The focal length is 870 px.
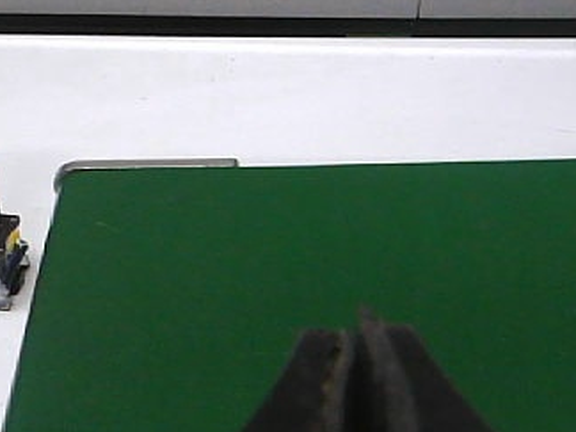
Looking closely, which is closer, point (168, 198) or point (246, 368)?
point (246, 368)

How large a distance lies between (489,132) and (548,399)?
22.7 cm

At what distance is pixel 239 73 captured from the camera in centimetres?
54.2

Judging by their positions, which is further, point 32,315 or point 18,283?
point 18,283

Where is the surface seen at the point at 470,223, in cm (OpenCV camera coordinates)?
(7.8, 0.3, 36.7)

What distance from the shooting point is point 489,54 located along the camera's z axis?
0.55m

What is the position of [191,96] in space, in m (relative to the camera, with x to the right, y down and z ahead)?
(-0.058, -0.072, 0.529)

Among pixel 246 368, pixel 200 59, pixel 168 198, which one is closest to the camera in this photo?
pixel 246 368

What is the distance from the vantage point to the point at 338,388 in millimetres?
98

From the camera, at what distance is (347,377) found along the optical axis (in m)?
0.10

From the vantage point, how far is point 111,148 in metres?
0.50

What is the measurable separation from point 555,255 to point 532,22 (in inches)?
10.32

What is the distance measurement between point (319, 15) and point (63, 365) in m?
0.32

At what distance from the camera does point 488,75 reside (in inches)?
21.24

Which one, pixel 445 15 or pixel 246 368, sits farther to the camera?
pixel 445 15

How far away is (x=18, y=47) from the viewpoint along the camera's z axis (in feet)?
1.84

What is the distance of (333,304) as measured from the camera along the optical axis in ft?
1.12

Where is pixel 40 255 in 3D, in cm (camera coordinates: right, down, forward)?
(-12.4, 1.9, 45.2)

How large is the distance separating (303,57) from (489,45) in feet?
0.40

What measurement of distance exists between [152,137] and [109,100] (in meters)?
0.04

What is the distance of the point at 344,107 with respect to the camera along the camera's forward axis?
52.1 centimetres

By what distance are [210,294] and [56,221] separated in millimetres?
78

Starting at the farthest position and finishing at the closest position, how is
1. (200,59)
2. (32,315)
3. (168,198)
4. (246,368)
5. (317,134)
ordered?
(200,59) > (317,134) > (168,198) > (32,315) > (246,368)
